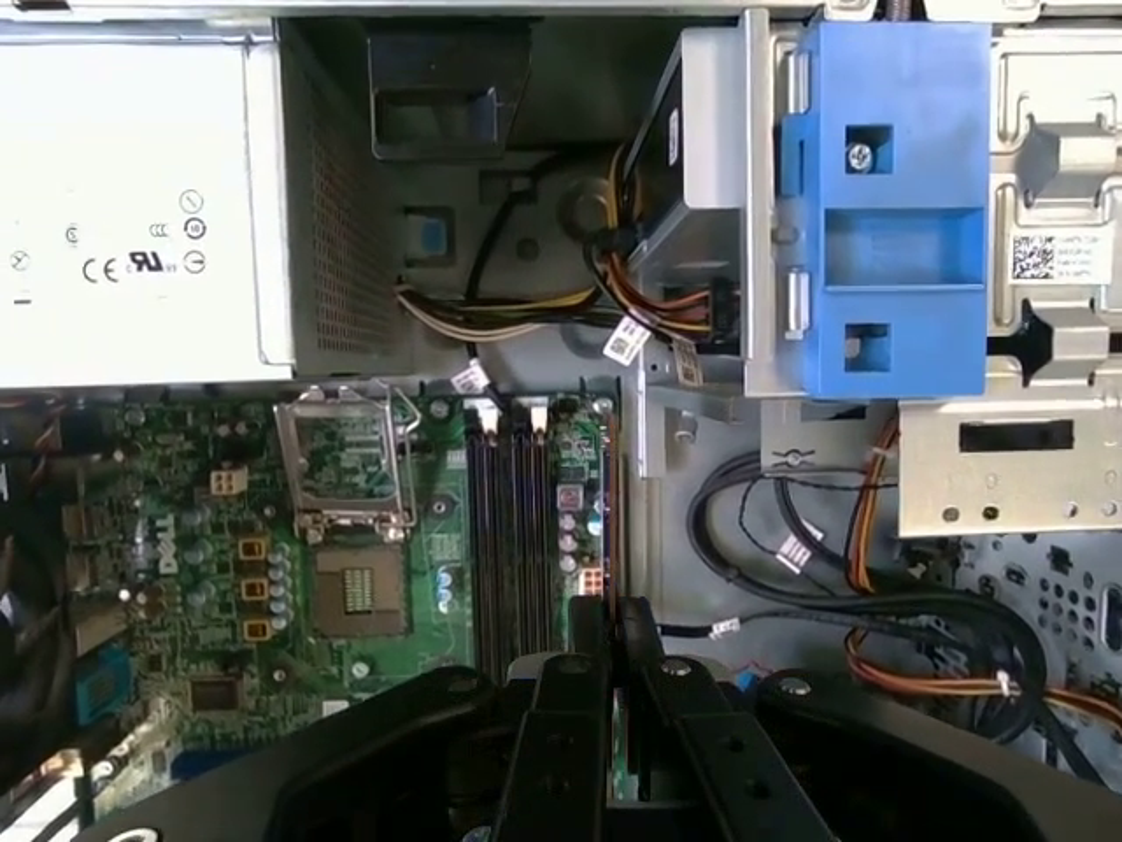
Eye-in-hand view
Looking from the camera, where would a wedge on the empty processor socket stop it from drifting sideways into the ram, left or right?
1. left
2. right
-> 2.
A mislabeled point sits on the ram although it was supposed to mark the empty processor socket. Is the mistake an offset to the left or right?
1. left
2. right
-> 2.
